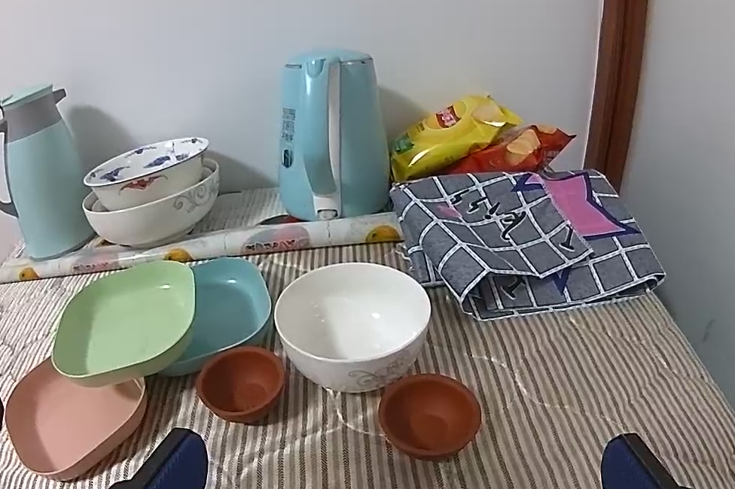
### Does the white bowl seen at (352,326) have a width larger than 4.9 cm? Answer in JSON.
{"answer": true}

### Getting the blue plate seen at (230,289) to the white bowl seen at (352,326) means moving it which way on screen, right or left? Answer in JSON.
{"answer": "right"}

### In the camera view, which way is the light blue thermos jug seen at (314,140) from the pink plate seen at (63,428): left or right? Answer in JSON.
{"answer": "right"}

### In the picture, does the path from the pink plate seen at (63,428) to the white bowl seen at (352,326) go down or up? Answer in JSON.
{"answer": "up"}

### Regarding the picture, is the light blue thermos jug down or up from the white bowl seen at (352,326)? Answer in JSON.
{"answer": "up"}

